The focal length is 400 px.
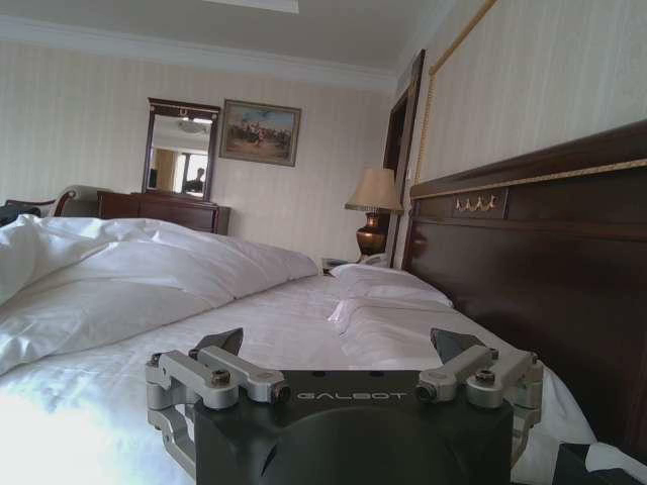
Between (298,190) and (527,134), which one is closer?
(527,134)

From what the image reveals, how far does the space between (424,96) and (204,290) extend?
2253mm

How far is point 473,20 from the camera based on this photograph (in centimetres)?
191.6

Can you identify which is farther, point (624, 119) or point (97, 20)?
point (97, 20)

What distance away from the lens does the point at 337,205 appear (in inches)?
166.51

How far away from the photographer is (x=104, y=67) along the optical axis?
408.0cm

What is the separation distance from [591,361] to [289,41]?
145.83 inches

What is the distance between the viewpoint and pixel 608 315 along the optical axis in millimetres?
803

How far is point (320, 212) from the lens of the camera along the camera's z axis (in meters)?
4.235

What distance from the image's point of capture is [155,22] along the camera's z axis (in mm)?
3659

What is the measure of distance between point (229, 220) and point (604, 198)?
12.228 feet

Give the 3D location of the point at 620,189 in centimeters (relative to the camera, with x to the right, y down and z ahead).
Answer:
(62.8, -11.6, 81.5)

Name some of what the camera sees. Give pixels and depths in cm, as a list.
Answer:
- dark headboard (526, 244): 114.0 cm

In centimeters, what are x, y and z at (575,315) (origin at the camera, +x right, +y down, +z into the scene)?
(59.0, 16.3, 89.9)

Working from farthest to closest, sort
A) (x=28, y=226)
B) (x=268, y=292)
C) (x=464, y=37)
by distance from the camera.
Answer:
(x=464, y=37) → (x=268, y=292) → (x=28, y=226)

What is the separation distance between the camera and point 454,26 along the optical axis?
2.273 metres

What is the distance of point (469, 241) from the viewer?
1.547m

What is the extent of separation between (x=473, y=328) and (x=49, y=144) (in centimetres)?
465.6
